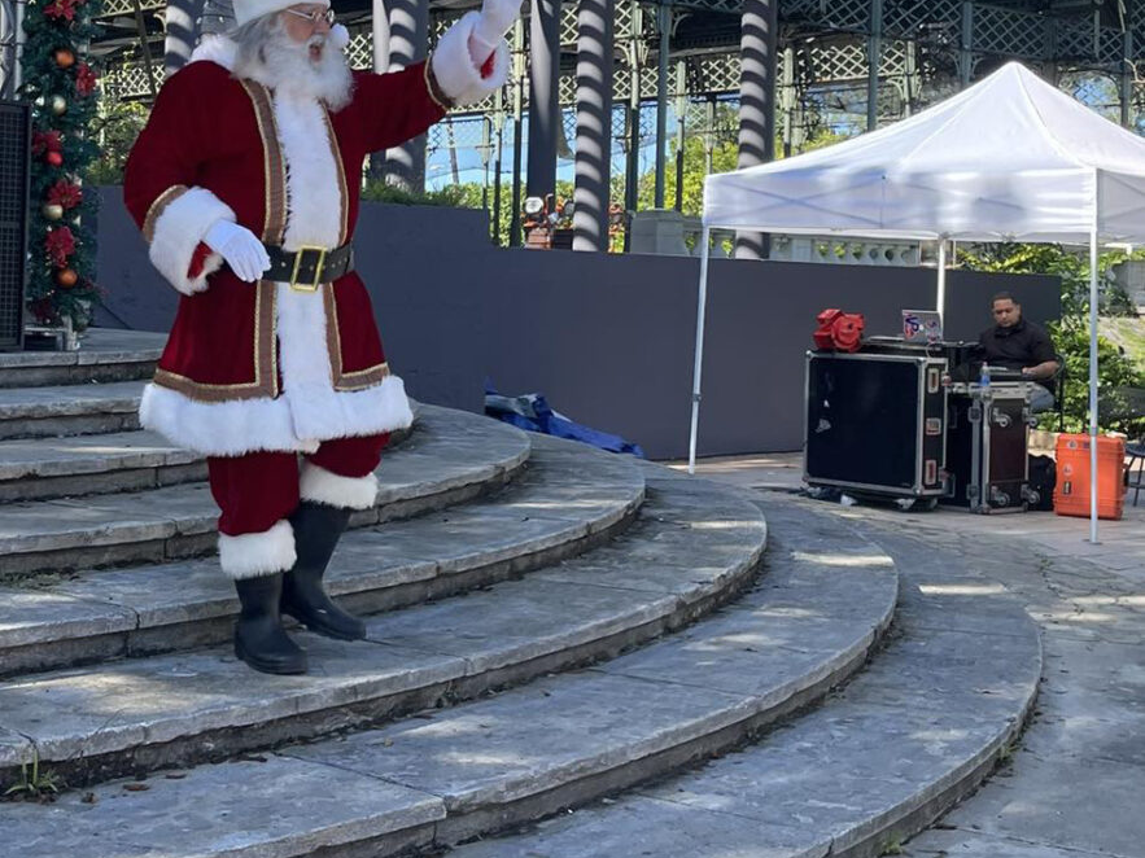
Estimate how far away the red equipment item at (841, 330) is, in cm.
1100.8
